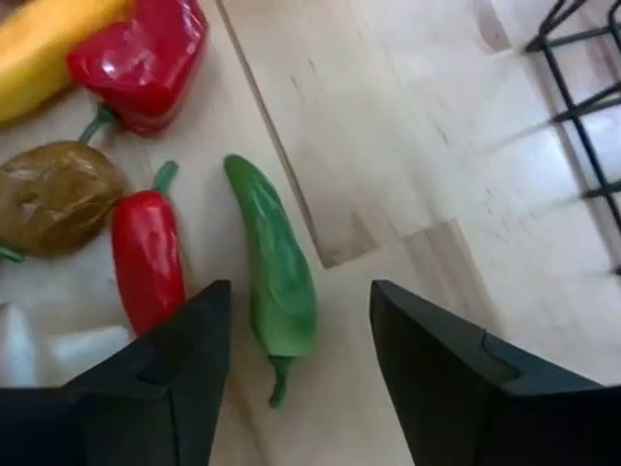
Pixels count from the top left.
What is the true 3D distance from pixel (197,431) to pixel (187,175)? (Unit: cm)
It comes to 6.6 centimeters.
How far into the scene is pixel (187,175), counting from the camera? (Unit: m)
The depth is 0.112 meters.
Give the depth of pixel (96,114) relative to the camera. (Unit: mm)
Around 106 millimeters.
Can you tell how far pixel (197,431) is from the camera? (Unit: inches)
I'd estimate 2.8 inches.
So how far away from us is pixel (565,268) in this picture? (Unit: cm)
Roughly 13.5 centimeters.
